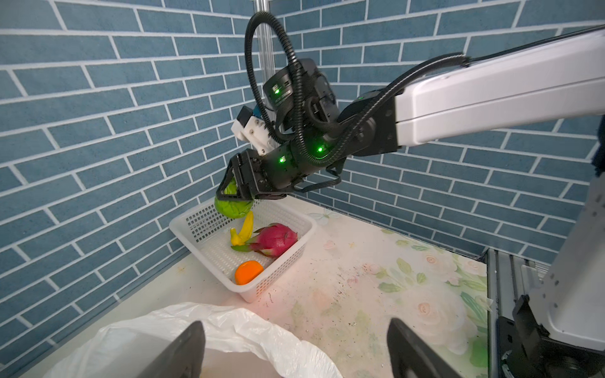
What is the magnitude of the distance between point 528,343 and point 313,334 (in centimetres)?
34.3

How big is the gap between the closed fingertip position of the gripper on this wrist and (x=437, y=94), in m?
0.21

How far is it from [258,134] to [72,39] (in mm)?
370

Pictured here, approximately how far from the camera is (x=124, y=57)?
1.420 ft

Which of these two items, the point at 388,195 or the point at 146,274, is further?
the point at 388,195

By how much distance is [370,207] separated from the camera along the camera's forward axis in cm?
75.0

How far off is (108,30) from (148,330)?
0.52m

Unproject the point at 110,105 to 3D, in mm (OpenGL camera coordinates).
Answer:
(-375, 195, -434)

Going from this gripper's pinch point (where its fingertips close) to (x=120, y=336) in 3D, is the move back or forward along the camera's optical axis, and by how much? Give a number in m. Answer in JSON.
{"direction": "forward", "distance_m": 0.100}

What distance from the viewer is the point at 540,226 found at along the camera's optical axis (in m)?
0.50

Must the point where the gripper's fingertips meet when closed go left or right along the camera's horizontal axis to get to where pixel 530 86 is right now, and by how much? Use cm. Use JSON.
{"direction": "right", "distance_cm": 16.8}

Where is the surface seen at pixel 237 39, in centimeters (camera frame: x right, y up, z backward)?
(-16.7, 46.0, -62.4)

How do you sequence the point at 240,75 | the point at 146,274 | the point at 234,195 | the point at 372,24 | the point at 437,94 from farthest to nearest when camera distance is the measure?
the point at 240,75 > the point at 146,274 > the point at 372,24 > the point at 234,195 > the point at 437,94

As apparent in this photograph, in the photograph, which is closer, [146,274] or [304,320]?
[304,320]

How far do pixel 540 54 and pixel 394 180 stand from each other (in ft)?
1.74

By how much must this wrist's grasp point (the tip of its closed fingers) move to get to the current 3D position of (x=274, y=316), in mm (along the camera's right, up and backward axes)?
(-43, -178, -382)

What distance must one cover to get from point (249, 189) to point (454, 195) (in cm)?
56.9

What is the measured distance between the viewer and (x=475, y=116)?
0.570 feet

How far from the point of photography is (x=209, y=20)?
1.787 ft

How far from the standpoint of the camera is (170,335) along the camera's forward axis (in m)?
0.22

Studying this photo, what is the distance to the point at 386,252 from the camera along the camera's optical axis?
0.60 metres

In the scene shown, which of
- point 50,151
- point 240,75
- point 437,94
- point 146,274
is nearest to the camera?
point 437,94

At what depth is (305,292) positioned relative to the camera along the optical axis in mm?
519

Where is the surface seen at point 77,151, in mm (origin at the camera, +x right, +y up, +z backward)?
(-422, 103, -414)

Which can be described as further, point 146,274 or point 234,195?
point 146,274

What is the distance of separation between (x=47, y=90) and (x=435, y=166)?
0.83 m

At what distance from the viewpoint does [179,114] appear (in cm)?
54.6
